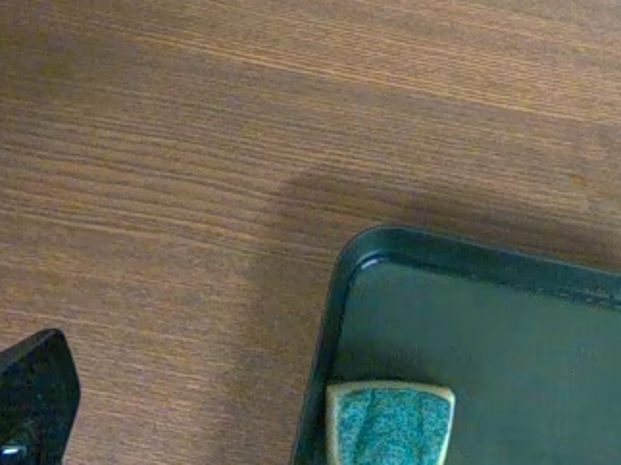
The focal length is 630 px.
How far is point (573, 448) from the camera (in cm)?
28.3
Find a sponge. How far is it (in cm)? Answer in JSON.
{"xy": [389, 416], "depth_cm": 26.0}
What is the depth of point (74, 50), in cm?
35.0
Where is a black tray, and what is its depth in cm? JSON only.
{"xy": [554, 341], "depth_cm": 30.1}
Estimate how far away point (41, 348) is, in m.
0.087
